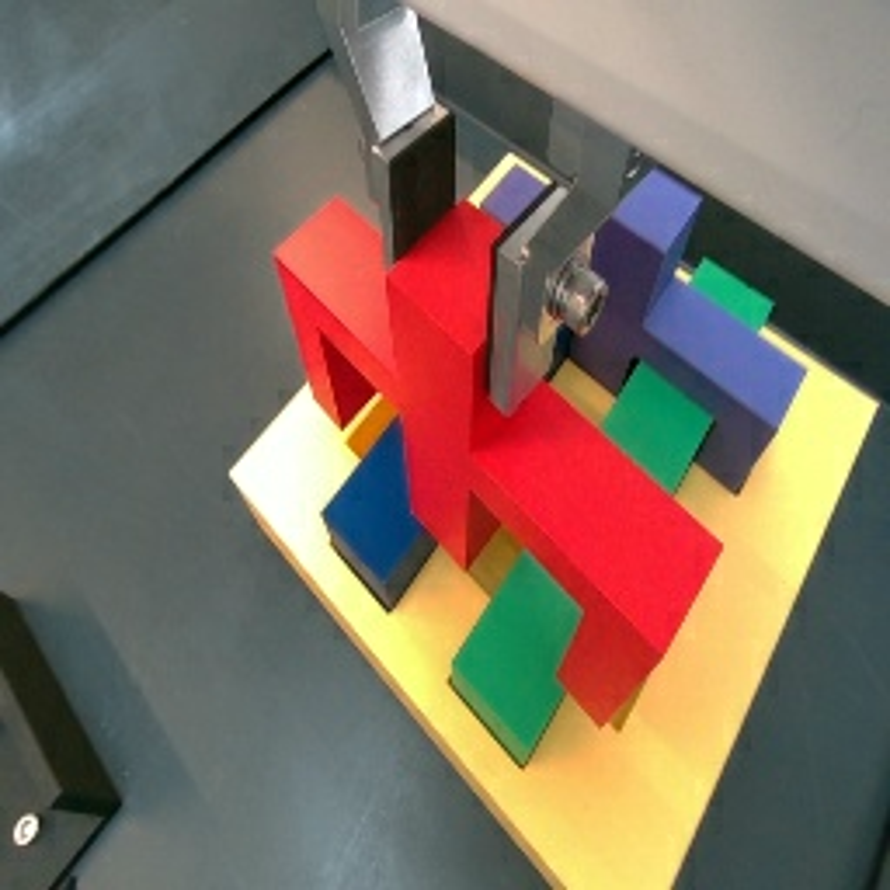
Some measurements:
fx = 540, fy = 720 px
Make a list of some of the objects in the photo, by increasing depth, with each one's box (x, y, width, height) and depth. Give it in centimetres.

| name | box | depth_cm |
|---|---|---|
| green block | [452, 553, 129, 212] | 19.9 |
| yellow wooden board | [233, 351, 643, 539] | 20.5 |
| purple block | [591, 170, 111, 153] | 21.8 |
| blue block | [323, 421, 112, 187] | 22.3 |
| black metal part | [0, 594, 122, 296] | 22.7 |
| blue block | [570, 174, 233, 316] | 23.0 |
| green block | [601, 362, 112, 132] | 23.5 |
| green block | [692, 261, 80, 69] | 26.1 |
| purple block | [480, 167, 66, 59] | 27.8 |
| yellow wooden board | [466, 153, 83, 56] | 33.4 |

